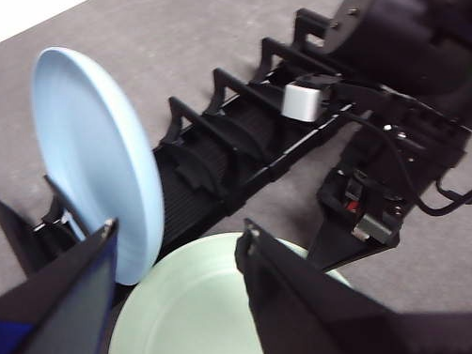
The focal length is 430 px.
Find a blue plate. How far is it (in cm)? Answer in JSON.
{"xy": [91, 158], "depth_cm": 39.8}
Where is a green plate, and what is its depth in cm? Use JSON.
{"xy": [191, 316], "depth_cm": 36.8}
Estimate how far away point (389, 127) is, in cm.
26.9
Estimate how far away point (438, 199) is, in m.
0.40
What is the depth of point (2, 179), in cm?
51.1
